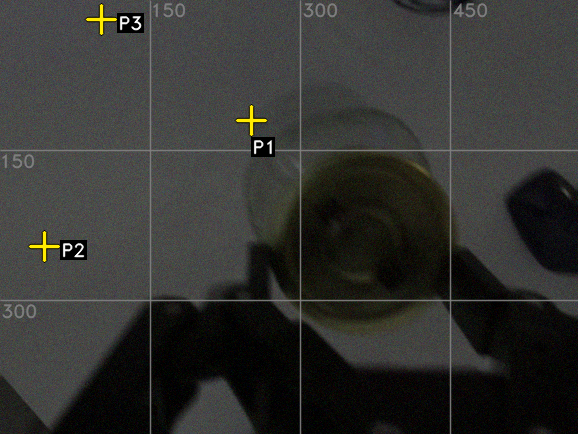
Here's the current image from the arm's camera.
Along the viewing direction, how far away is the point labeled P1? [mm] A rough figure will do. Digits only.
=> 310
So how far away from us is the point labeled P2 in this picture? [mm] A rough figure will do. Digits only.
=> 341
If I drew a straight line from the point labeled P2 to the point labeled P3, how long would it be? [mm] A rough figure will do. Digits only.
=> 176
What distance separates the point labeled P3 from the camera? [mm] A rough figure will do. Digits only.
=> 281
